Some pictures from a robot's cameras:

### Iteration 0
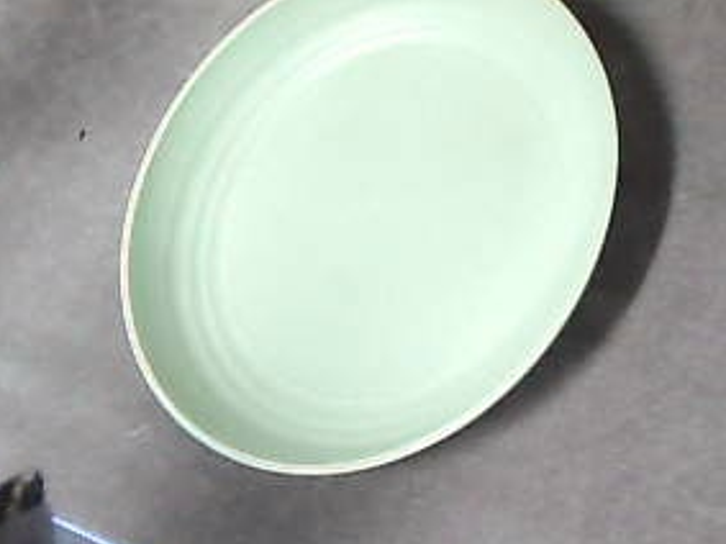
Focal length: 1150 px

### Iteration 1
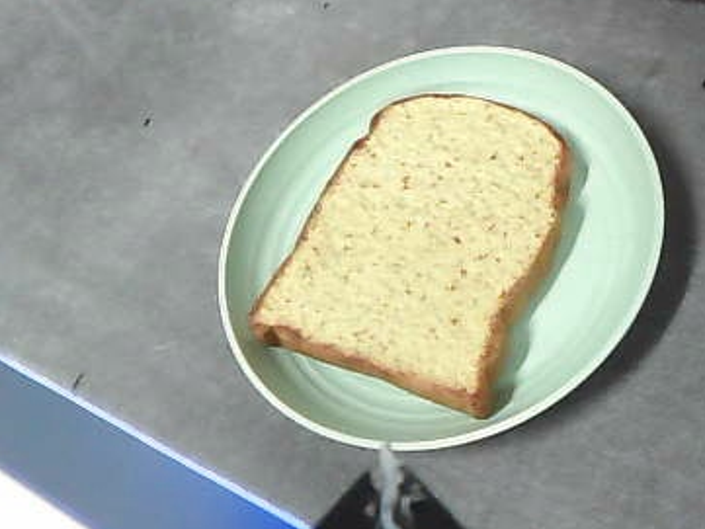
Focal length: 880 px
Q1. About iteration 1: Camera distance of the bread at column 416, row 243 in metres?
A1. 0.382 meters

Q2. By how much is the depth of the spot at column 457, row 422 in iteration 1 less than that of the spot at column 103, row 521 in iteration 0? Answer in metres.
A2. 0.088 meters

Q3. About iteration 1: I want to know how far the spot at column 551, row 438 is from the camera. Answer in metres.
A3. 0.344 meters

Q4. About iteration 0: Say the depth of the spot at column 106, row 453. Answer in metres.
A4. 0.455 meters

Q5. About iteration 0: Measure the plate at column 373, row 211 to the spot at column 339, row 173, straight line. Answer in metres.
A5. 0.024 meters

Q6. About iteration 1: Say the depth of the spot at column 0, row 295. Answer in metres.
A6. 0.488 meters

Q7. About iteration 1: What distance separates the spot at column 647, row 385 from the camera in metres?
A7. 0.340 meters

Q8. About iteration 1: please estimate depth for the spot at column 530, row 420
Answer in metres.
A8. 0.351 meters

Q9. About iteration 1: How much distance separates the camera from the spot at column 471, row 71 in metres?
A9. 0.426 meters

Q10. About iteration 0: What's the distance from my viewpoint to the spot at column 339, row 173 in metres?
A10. 0.435 meters

